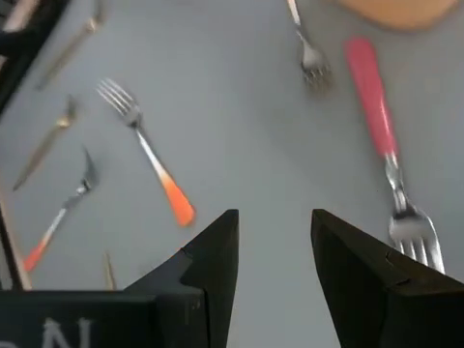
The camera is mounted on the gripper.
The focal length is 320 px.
How far is the red-pink-handled fork at [377, 127] in front of your fingers, counting only the gripper's forward direction? Answer in a sentence.
The red-pink-handled fork at [377, 127] is 4.6 in ahead.
If the jaws kept going straight ahead, would they pass within 1.3 in of the red-pink-handled fork at [377, 127]? (yes/no)
No
What about the orange-handled fork at [146, 149], within 7.2 in of the jaw tips? (yes/no)
No
